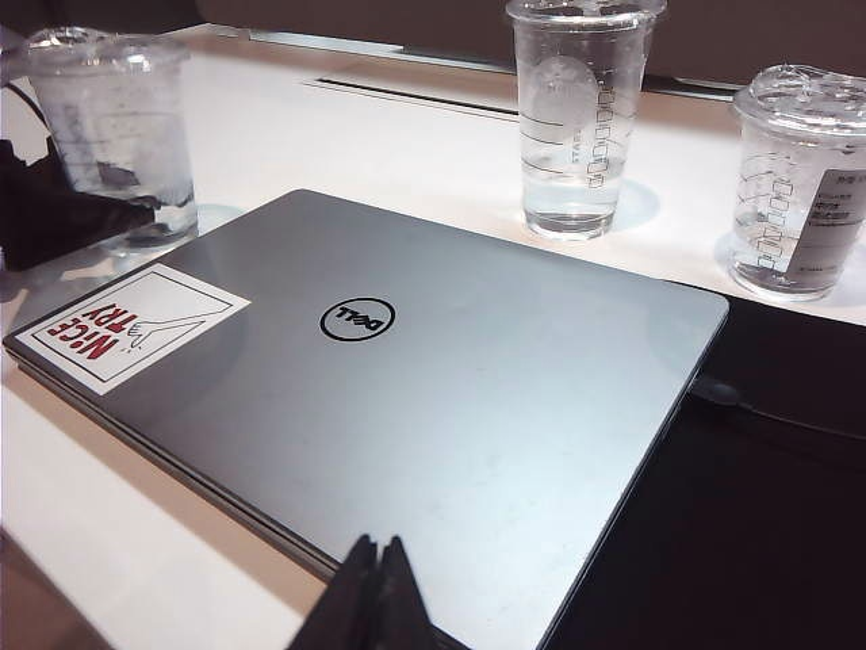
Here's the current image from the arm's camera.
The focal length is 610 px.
Question: From the camera's view, to catch the cup before it topples sideways into the laptop, put the support on its left or right side?
[A] right [B] left
Answer: B

Question: Is the cup inside a full-height crop that spans from the image's left edge to the gripper?
[A] no [B] yes
Answer: A

